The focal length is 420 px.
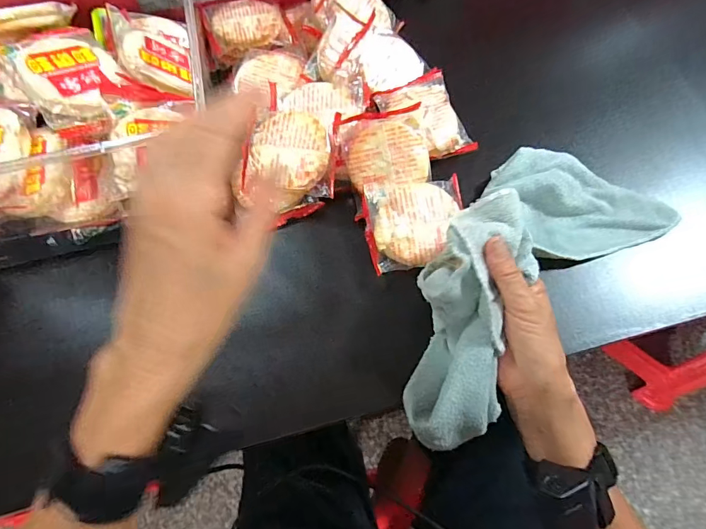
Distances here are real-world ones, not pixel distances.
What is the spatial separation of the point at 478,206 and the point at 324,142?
0.162 m

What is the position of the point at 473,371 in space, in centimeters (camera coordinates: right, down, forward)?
(8.9, 7.9, 30.5)

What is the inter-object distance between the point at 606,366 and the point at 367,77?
0.997 meters

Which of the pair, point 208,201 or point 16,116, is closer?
point 208,201

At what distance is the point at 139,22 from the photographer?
1.429 ft

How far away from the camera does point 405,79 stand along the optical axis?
457 mm

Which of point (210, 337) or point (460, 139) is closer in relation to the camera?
point (210, 337)

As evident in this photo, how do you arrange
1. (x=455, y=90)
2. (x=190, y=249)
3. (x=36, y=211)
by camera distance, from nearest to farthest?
(x=190, y=249) < (x=36, y=211) < (x=455, y=90)

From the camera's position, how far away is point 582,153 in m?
0.592

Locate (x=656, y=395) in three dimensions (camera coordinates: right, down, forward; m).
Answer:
(0.711, 0.308, 0.965)

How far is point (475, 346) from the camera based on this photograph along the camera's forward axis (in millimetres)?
306

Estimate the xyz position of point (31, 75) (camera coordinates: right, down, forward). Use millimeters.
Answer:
(-266, -156, 348)

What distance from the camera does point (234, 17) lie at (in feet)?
1.638

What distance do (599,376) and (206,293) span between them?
1144mm

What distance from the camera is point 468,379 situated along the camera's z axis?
30.5 cm

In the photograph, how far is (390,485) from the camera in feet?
2.353

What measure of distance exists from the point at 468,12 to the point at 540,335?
521 millimetres

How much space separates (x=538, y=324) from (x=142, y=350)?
0.262 meters

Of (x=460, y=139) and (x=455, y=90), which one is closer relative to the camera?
(x=460, y=139)

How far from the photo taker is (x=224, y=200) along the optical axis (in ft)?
0.680

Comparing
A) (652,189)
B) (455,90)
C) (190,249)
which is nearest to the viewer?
(190,249)

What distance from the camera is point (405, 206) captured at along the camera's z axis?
388 millimetres

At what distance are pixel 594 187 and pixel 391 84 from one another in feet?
0.769
